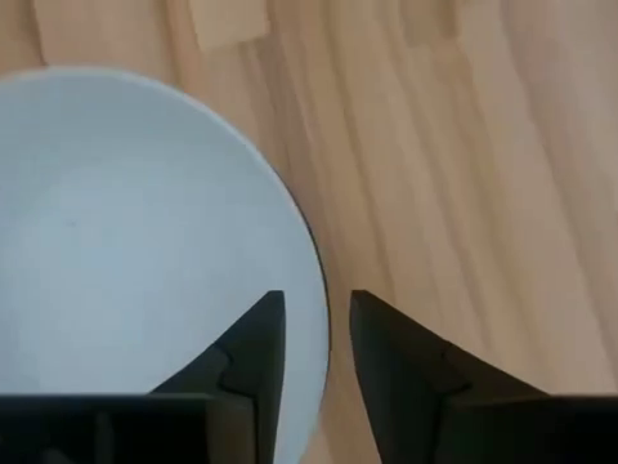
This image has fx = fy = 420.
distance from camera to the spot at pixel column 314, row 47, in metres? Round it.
0.23 m.
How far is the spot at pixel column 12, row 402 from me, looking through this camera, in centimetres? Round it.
3 cm.
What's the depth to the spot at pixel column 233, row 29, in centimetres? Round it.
24 cm.
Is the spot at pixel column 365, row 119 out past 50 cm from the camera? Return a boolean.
False
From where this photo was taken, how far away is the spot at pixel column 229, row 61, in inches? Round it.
9 in.
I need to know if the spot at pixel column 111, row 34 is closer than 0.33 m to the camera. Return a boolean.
True
